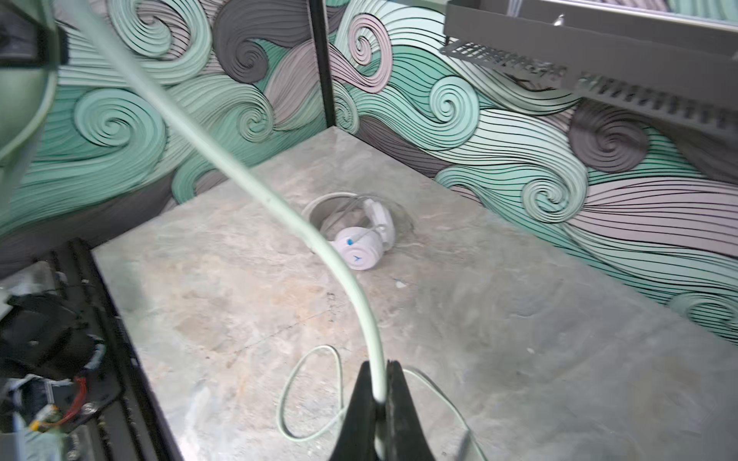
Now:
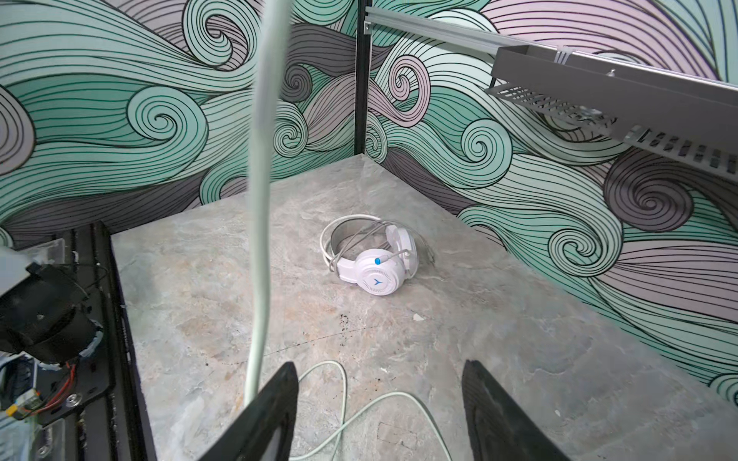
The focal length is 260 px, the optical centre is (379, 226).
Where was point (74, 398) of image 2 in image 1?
[89, 406]
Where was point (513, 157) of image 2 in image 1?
[481, 113]
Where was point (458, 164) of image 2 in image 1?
[429, 126]
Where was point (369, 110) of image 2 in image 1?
[334, 78]
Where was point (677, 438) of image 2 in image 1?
[634, 355]
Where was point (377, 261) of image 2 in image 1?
[349, 241]
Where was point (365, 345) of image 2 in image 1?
[353, 317]
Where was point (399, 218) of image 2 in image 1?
[377, 189]
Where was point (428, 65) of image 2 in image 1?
[386, 22]
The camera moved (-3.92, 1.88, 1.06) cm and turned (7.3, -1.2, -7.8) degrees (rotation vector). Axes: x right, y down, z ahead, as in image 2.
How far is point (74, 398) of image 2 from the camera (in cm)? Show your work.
In image 1: (89, 406)
Lens distortion: small, but non-square pixels can throw off triangulation
Depth ~ 34.7 cm
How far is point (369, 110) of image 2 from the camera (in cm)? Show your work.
In image 1: (334, 78)
Lens distortion: small, but non-square pixels can throw off triangulation
Depth ~ 89.1 cm
